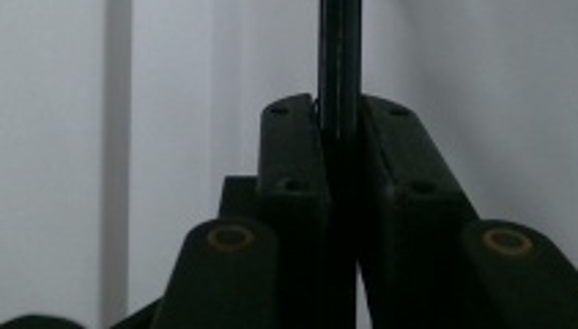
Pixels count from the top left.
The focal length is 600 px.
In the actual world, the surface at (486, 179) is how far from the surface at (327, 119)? 8.6 cm.
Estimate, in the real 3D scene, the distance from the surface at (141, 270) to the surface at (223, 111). 5.0 cm.
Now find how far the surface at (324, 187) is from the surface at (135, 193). 10.0 cm.
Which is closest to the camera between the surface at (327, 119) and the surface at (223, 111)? The surface at (327, 119).
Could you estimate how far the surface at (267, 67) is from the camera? 16.1 cm.
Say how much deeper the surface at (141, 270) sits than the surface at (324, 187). 9.1 cm.
